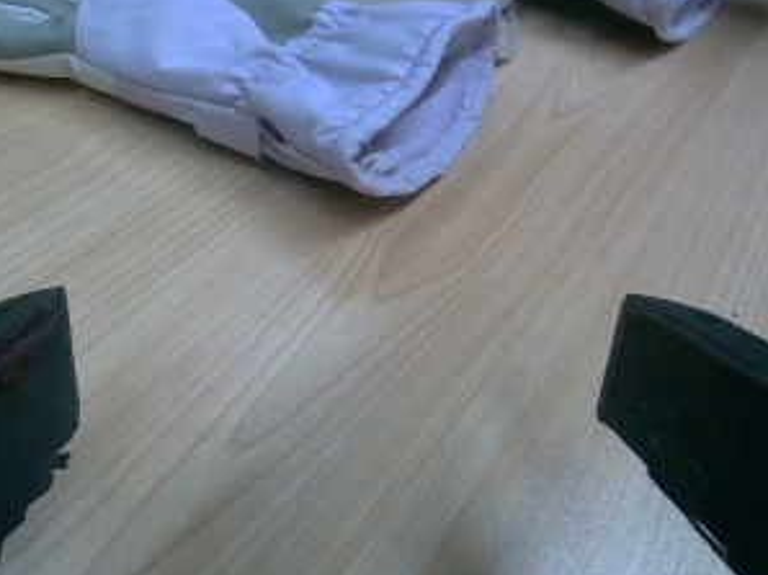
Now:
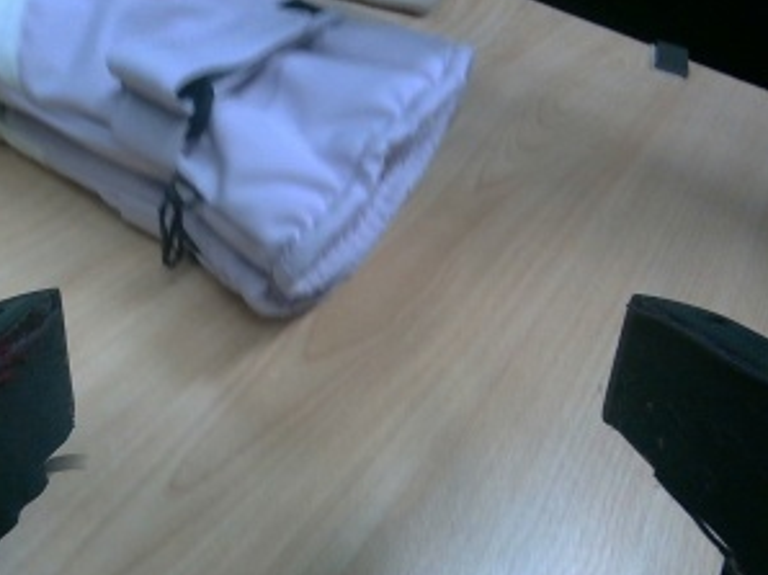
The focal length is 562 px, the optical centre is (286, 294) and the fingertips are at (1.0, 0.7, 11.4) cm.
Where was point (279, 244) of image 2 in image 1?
[325, 145]
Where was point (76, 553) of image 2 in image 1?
[130, 519]
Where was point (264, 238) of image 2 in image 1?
[315, 144]
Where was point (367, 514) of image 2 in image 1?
[469, 465]
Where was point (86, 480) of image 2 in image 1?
[138, 439]
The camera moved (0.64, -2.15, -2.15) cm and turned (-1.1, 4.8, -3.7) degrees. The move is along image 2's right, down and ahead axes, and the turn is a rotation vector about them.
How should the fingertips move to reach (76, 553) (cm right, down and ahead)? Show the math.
Match in image 1: (130, 519)
Lens distortion: small
Without the rotation = (130, 519) rotated by (1.1, -4.8, 3.7) degrees = (65, 501)
Shift in y = 501 − 553 = -52 px
Pixels from centre = 501 − 294 = 207 px
Depth = (focal length × move down − pixels from centre × move ahead) ÷ shift = (562 × (-2.15) − 207 × (-2.15)) ÷ (-52) = (-1208.3 − (-445.05)) ÷ (-52) = -763.25 ÷ (-52) = 14.7 cm
Right of the camera = (x − centre x) × depth ÷ focal length = (76 − 286) × 14.7 ÷ 562 = -5.5 cm
Down from the camera = (y − centre y) × depth ÷ focal length = (553 − 294) × 14.7 ÷ 562 = 6.8 cm
From the fingertips = (right, down, depth) − fingertips = (-5.5, 6.8, 14.7) − (1.0, 0.7, 11.4) = (-6.5, 6.1, 3.3) cm
Between the fingers? no
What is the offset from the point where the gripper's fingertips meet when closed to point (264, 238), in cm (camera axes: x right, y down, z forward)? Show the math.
Match in image 1: (315, 144)
Lens distortion: small
Without the rotation = (315, 144) rotated by (1.1, -4.8, 3.7) degrees = (278, 133)
Shift in y = 133 − 238 = -105 px
Pixels from centre = 133 − 294 = -161 px
Depth = (focal length × move down − pixels from centre × move ahead) ÷ shift = (562 × (-2.15) − (-161) × (-2.15)) ÷ (-105) = (-1208.3 − 346.15) ÷ (-105) = -1554.45 ÷ (-105) = 14.8 cm
Right of the camera = (x − centre x) × depth ÷ focal length = (264 − 286) × 14.8 ÷ 562 = -0.6 cm
Down from the camera = (y − centre y) × depth ÷ focal length = (238 − 294) × 14.8 ÷ 562 = -1.5 cm
From the fingertips = (right, down, depth) − fingertips = (-0.6, -1.5, 14.8) − (1.0, 0.7, 11.4) = (-1.6, -2.2, 3.4) cm
Between the fingers? no
